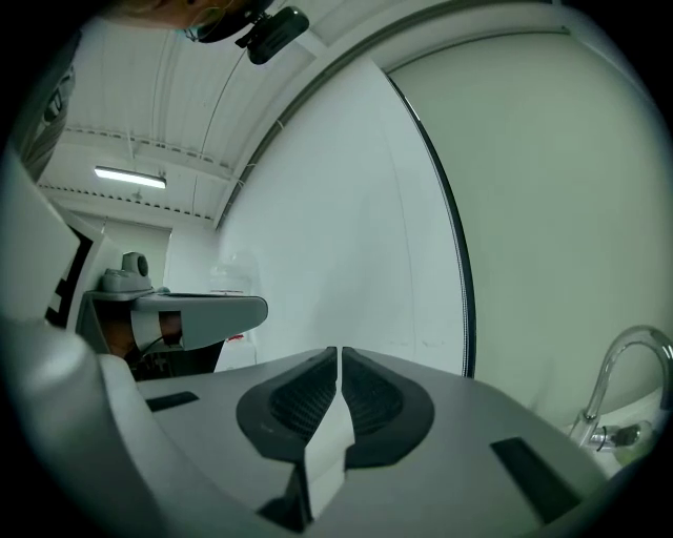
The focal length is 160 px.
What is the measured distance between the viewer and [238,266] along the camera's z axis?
85.4cm

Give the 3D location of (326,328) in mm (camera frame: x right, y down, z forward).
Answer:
(-35, 175, 447)

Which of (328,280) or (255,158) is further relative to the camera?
(255,158)

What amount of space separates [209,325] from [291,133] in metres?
1.36

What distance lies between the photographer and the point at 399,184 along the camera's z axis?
354 mm

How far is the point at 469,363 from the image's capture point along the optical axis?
21.0cm

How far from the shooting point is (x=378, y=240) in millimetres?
376

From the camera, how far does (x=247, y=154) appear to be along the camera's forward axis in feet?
4.36

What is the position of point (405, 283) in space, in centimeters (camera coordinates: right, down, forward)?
(14.0, 3.1, 31.7)

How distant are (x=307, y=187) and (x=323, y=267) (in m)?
0.38

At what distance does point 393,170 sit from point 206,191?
278.6 cm

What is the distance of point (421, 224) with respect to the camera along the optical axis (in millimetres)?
309

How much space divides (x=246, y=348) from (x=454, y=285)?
98.1 cm

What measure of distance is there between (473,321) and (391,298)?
16.7 centimetres

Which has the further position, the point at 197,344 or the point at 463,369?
the point at 463,369

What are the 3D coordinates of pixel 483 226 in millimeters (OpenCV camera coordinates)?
(286, -84, 245)

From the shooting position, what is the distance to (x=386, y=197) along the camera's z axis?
0.37 meters

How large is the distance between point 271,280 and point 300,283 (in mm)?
247

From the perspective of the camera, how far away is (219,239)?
2.57m

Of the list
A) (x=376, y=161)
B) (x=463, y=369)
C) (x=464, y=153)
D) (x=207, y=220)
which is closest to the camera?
(x=463, y=369)

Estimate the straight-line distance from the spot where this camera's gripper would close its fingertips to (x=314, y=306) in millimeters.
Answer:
398

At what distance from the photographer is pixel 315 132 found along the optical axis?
2.253 feet

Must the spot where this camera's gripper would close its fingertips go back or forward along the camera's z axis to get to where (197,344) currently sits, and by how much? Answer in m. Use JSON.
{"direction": "back", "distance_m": 0.035}

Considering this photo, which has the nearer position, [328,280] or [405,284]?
[405,284]

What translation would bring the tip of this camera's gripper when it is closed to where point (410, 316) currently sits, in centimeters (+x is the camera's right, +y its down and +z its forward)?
(15.3, 4.5, 19.2)

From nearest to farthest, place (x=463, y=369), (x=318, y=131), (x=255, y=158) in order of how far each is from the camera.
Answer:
(x=463, y=369)
(x=318, y=131)
(x=255, y=158)

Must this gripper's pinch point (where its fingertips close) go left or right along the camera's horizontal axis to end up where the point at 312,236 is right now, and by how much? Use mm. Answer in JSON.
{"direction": "left", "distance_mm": 84}
